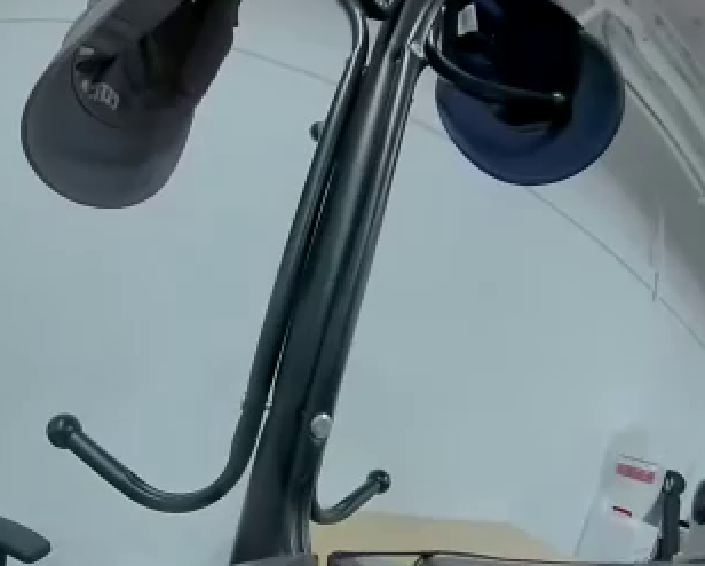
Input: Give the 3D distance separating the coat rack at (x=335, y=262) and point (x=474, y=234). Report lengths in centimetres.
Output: Straight line: 130.9 cm.
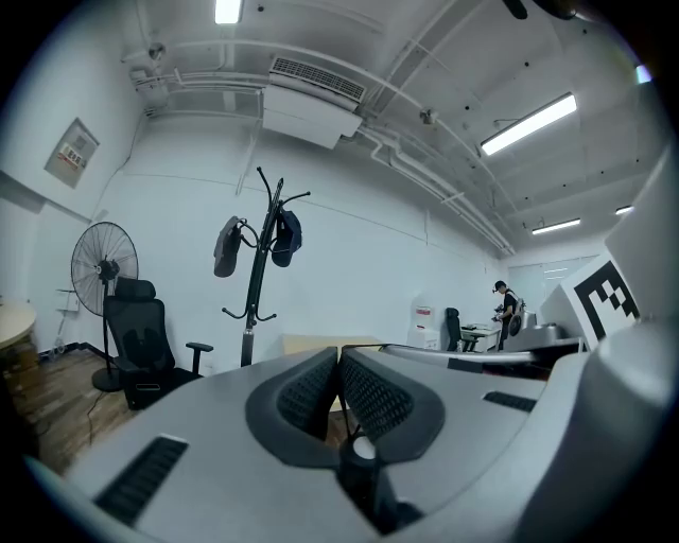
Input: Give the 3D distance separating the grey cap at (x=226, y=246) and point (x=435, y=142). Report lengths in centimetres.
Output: Straight line: 332.6 cm.
